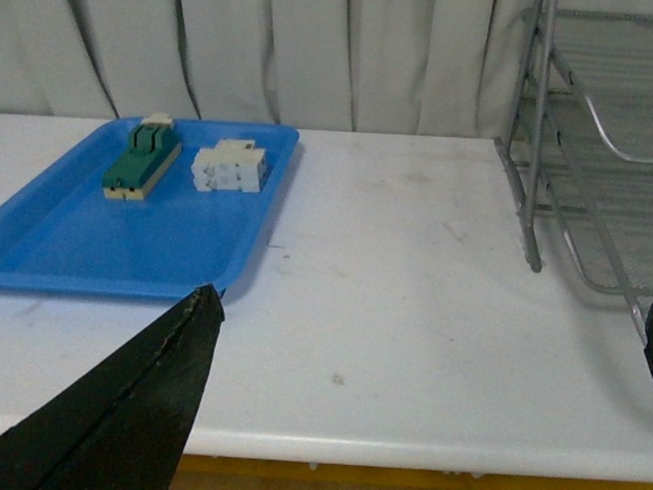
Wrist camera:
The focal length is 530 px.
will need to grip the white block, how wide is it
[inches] 3.2 inches.
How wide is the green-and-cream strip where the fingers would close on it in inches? 2.1 inches.
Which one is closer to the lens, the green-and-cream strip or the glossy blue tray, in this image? The glossy blue tray.
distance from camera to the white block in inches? 23.3 inches.
